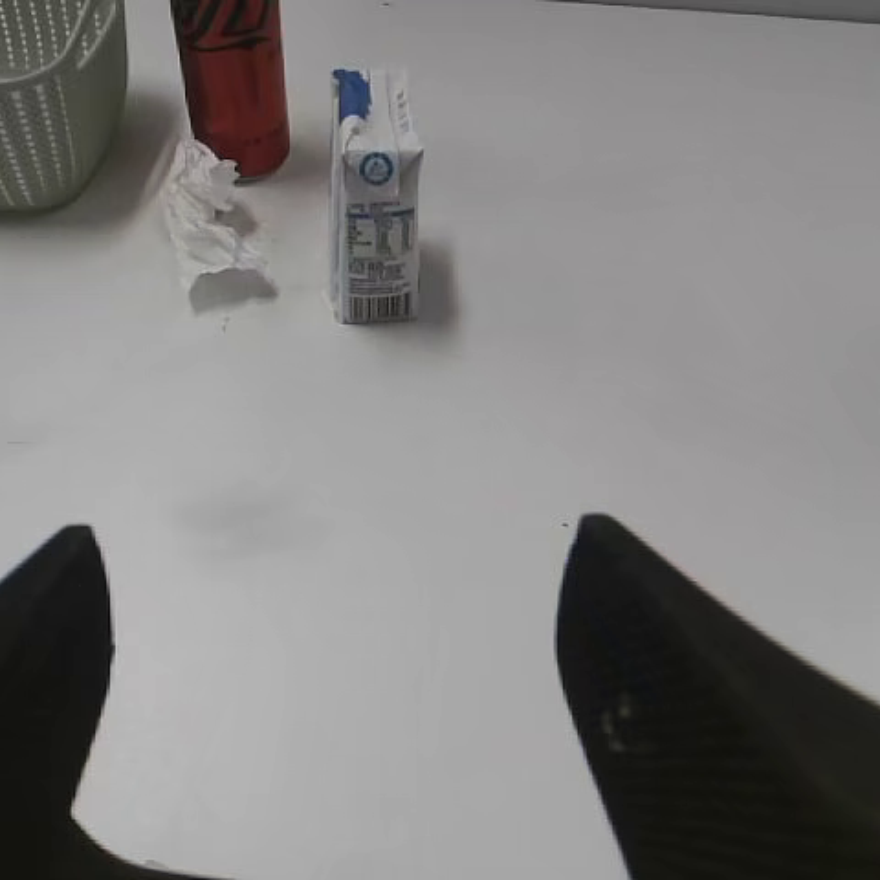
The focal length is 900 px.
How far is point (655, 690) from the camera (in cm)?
9.2
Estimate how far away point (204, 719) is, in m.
0.336
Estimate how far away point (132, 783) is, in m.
0.323
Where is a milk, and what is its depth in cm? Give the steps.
Position in the image: (374, 138)
Edges: (375, 321), (378, 70)
Span in pixels = √((378 − 375)² + (321 − 70)²) = 251 px
Actual span ≈ 11.8 cm
Depth = focal length × actual span ÷ span in pixels = 900 × 11.8 ÷ 251 = 42.3 cm
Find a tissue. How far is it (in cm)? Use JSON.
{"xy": [200, 187], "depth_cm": 47.6}
